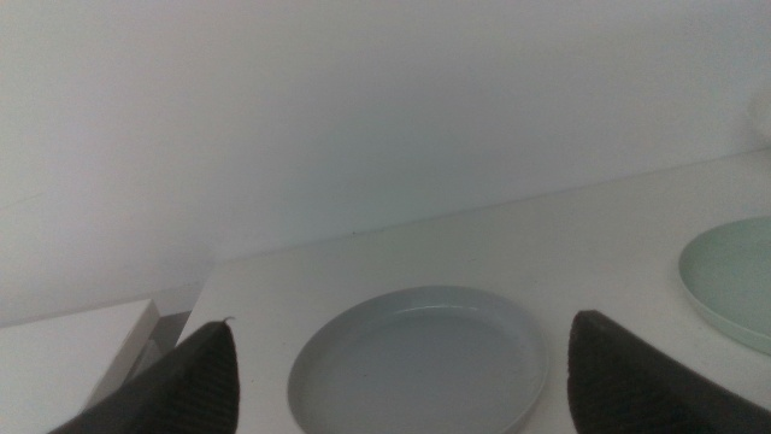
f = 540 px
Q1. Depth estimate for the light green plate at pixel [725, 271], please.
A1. 445mm

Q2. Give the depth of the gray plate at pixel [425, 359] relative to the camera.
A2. 419mm

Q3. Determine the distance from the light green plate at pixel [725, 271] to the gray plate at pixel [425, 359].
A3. 255mm

